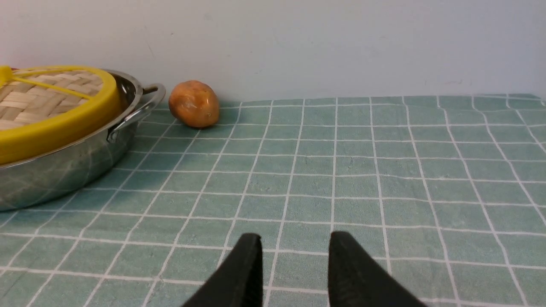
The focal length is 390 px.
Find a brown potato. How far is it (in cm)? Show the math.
Position in the image: (193, 103)
Opposite edges: (168, 104), (219, 104)
Size in the image = 219 - 168 = 51 px
Real size ~ 6.6 cm
Depth = focal length * real size / size in the image = 390 * 6.6 / 51 = 50.5 cm
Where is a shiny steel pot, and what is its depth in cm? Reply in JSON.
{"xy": [64, 170], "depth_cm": 36.6}
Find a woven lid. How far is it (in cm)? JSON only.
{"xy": [47, 102], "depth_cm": 40.1}
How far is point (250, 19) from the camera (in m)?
0.517
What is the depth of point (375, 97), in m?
0.555
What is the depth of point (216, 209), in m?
0.364
